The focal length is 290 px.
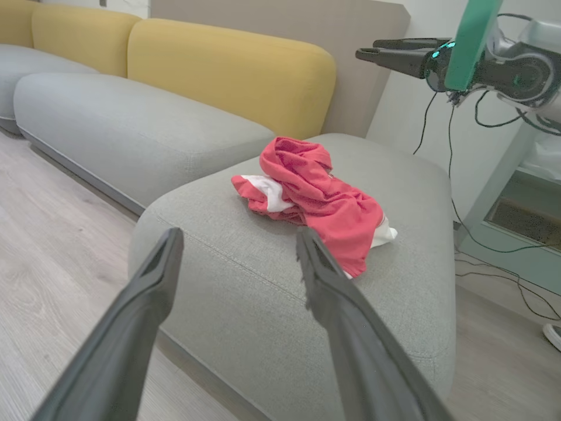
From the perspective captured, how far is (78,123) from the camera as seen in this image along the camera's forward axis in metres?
0.938

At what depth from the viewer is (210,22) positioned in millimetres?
1536

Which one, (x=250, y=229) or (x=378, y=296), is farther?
(x=250, y=229)

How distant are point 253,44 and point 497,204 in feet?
4.030

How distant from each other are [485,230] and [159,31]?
1.819 metres

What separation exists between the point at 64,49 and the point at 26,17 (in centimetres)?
48.9

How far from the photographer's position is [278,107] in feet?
3.899

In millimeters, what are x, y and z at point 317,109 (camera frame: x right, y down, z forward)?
(159, -443, 1264)

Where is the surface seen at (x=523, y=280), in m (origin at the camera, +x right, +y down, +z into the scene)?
(1.028, 0.296, 1.297)

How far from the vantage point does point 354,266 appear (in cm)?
42.0

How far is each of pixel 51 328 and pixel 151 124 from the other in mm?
614

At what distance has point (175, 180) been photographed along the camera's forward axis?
78.3 cm

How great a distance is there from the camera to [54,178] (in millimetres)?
1077

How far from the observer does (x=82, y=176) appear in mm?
1022

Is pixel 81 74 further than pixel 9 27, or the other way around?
pixel 9 27

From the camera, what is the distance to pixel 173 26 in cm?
137.3

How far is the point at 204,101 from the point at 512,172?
1354mm

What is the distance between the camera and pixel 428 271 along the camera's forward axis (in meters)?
0.498

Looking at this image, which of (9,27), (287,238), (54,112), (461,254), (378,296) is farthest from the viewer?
(9,27)

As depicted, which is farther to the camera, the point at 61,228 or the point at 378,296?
the point at 61,228

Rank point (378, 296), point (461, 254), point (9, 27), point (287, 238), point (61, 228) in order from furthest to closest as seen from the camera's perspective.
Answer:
point (9, 27) > point (461, 254) > point (61, 228) > point (287, 238) > point (378, 296)

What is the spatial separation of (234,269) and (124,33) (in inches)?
68.12

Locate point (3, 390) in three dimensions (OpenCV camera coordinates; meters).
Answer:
(-0.510, 0.337, 0.458)
